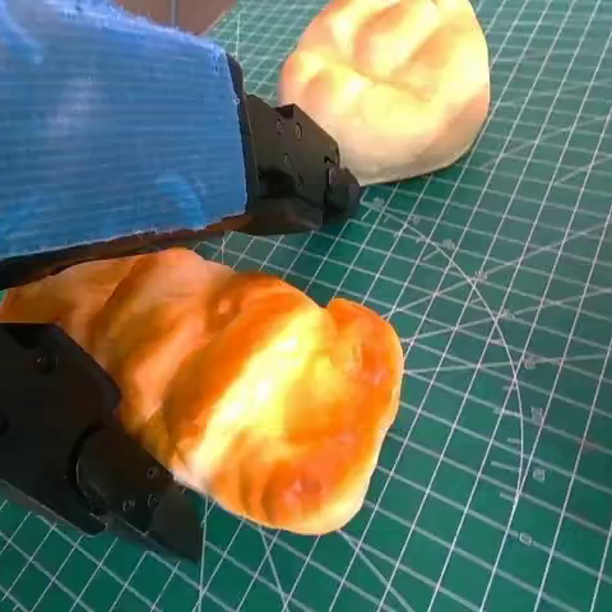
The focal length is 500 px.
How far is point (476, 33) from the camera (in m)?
0.161
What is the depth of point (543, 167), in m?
0.174
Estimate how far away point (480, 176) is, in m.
0.178
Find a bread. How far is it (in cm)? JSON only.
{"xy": [388, 73], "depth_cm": 15.8}
